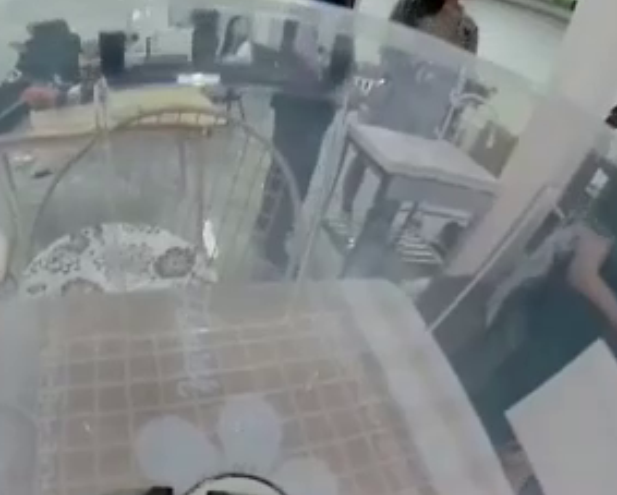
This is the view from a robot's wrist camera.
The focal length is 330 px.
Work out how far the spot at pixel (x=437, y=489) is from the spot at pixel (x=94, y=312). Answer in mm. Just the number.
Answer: 409
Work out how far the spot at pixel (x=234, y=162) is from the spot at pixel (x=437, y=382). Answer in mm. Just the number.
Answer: 334
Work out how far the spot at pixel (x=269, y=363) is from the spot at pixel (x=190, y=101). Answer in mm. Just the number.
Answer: 254
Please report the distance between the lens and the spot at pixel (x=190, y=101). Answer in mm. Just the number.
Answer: 221
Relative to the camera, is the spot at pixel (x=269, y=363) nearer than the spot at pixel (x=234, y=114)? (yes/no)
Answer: no
